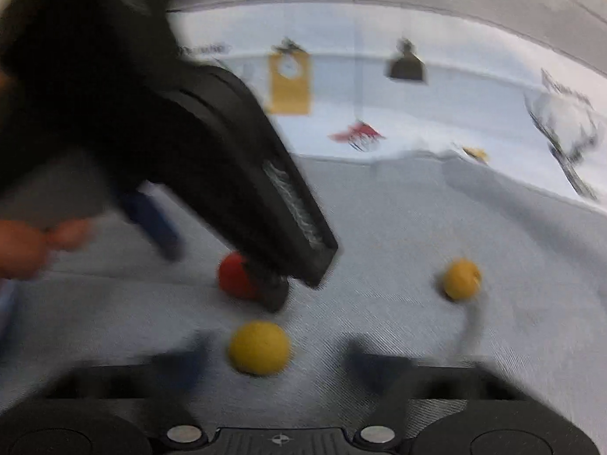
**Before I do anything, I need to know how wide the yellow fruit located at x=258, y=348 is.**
About 2.8 cm

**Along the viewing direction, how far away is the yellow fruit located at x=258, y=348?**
About 13.7 cm

